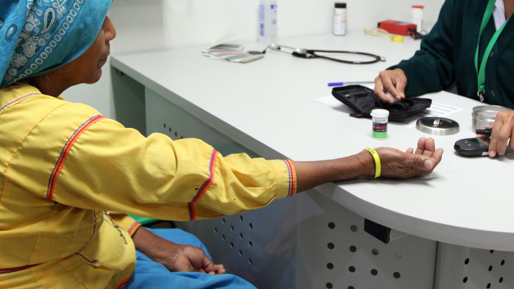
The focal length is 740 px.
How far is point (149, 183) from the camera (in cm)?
122.2
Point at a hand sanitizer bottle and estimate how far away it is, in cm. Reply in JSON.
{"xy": [266, 18], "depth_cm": 244.3}
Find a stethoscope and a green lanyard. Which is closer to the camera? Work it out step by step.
Stethoscope: at (317, 53), depth ≈ 229.0 cm
Green lanyard: at (490, 43), depth ≈ 176.6 cm
Comparison: 176.6 < 229.0
Answer: green lanyard
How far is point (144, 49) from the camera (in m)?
2.288
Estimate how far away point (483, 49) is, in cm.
181.3
